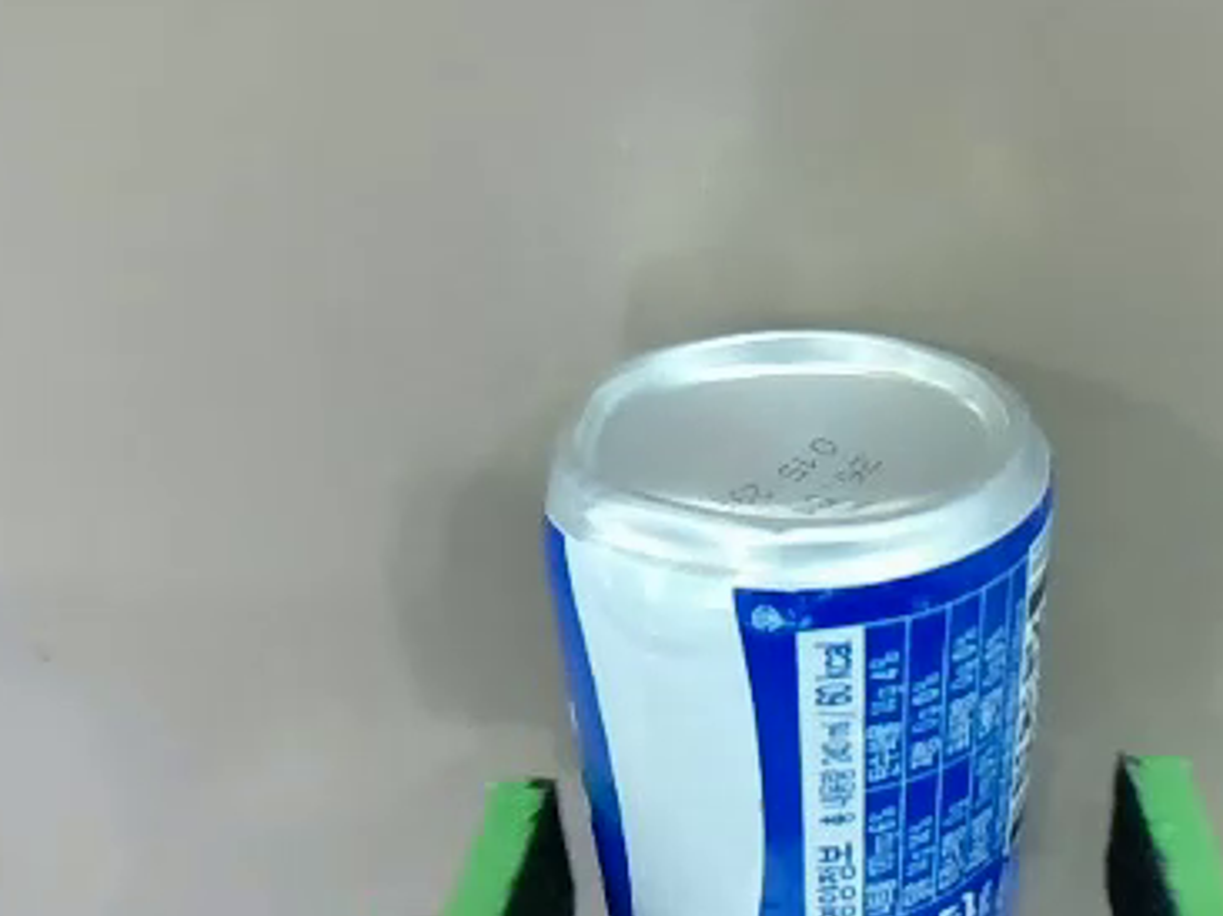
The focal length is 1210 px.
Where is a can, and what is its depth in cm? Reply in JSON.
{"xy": [793, 516], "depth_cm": 9.4}
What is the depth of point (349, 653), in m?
0.147
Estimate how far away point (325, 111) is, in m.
0.115
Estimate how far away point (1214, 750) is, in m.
0.146
